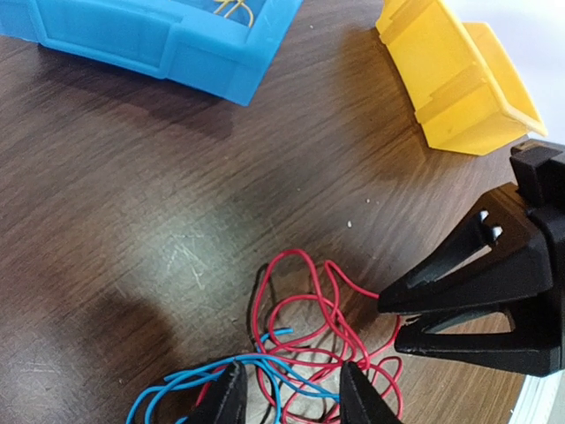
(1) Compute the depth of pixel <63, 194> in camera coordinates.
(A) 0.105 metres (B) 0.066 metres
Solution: A
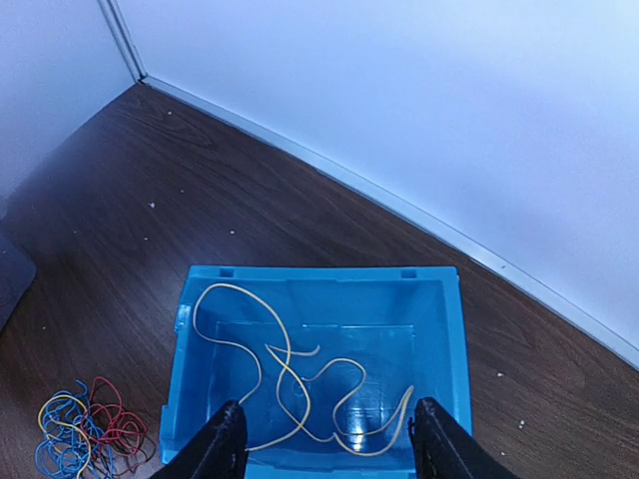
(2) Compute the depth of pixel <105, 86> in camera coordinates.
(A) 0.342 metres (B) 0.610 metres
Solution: B
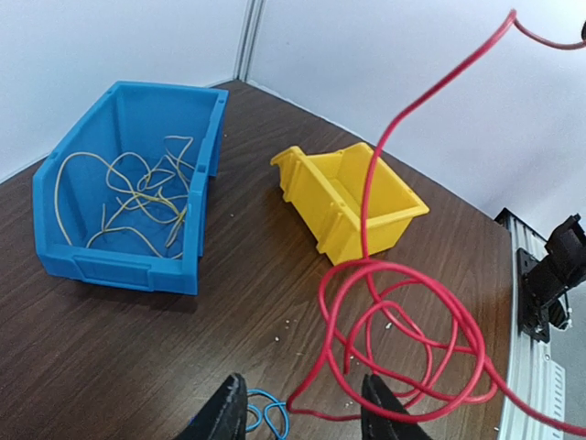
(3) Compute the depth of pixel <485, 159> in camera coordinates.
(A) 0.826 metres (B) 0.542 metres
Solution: B
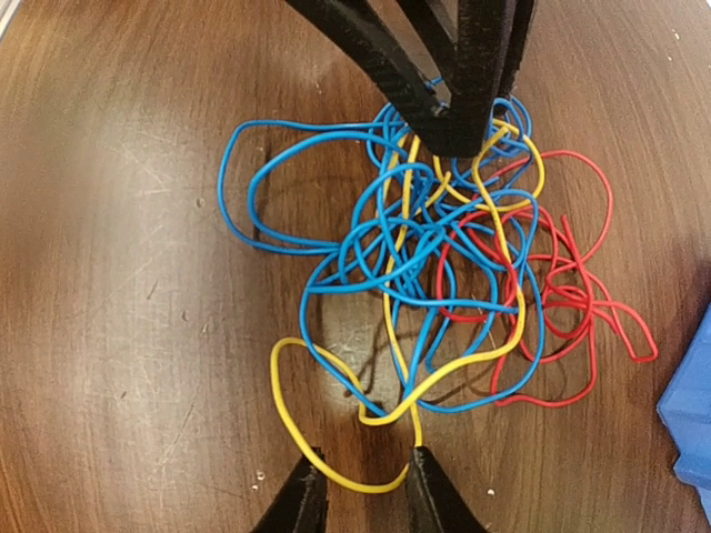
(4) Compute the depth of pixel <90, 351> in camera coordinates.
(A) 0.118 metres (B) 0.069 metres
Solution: A
